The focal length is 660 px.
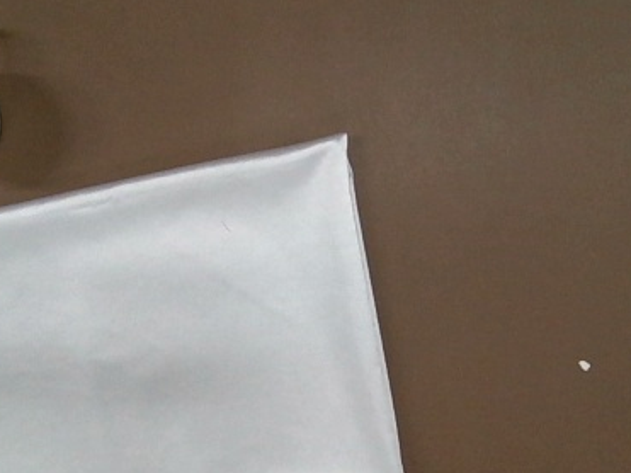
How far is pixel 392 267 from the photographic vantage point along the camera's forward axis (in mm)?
573

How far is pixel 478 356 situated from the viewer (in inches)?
22.83

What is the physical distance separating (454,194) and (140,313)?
29.0 cm

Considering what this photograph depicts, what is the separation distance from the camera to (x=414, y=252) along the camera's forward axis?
57.3cm

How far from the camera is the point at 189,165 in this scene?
0.563 metres

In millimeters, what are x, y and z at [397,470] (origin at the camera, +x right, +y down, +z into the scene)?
(72, 207, 571)

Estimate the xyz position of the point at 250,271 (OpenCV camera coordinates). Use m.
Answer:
(-0.056, 0.031, 0.566)

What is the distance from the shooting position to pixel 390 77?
1.848 ft

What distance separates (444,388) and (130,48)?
39.8cm

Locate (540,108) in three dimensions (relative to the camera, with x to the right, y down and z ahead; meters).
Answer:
(0.186, -0.106, 0.568)

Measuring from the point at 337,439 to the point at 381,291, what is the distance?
0.449ft

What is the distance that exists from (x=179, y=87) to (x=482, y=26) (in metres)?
0.255

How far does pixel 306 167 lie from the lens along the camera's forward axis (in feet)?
1.825

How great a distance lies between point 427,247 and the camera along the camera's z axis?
573 millimetres

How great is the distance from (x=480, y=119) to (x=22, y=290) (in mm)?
419

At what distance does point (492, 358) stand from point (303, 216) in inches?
8.15

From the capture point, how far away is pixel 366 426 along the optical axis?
57.2cm

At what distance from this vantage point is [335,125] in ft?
1.852
